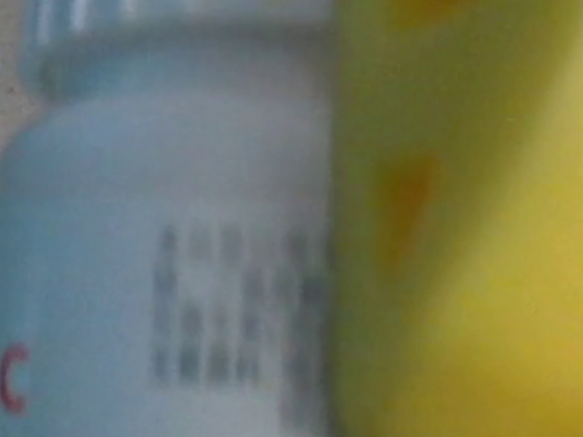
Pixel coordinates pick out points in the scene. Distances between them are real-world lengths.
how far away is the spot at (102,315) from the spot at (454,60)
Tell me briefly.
Looks like 2.4 centimeters.
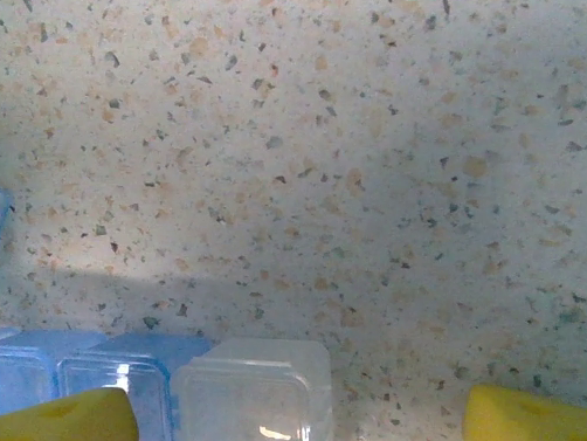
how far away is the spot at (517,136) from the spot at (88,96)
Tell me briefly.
Looks like 9.9 centimeters.
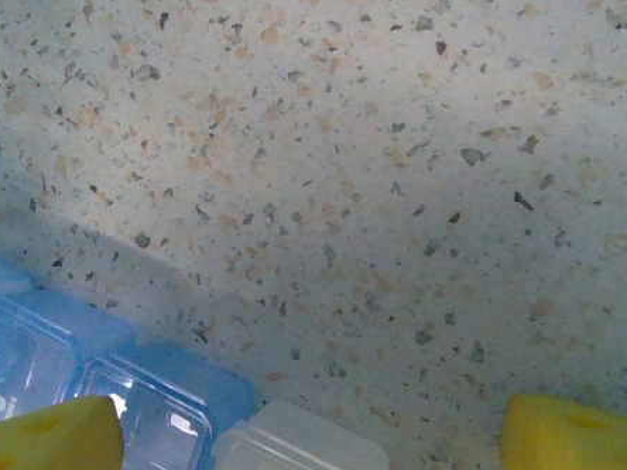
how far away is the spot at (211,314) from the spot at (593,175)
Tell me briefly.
Looks like 7.8 centimeters.
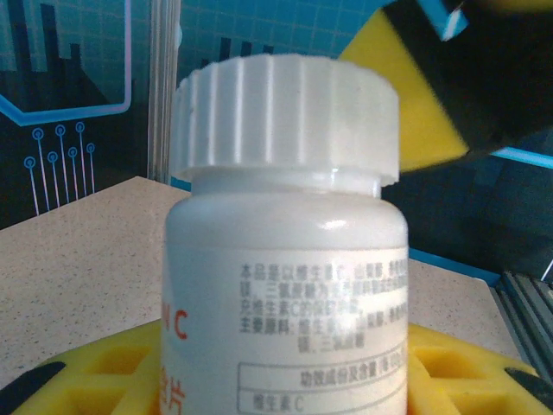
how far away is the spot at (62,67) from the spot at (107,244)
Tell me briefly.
Looks like 27.0 centimeters.
